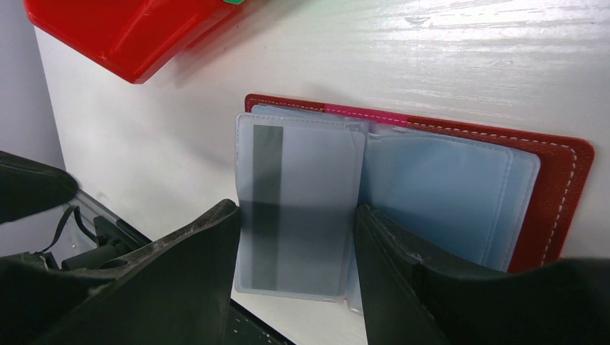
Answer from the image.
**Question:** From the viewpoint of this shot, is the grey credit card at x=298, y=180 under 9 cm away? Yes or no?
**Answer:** no

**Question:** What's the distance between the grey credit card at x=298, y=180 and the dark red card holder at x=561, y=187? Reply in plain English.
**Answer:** 9.5 cm

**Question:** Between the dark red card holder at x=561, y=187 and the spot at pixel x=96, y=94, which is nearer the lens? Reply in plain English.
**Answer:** It's the dark red card holder at x=561, y=187.

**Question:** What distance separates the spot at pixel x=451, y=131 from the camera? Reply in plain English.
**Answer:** Looks like 11.9 cm.

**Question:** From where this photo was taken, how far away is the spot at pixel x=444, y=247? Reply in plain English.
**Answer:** 12.5 cm from the camera.

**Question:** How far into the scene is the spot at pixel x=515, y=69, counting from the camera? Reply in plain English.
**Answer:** Maybe 10.2 cm.

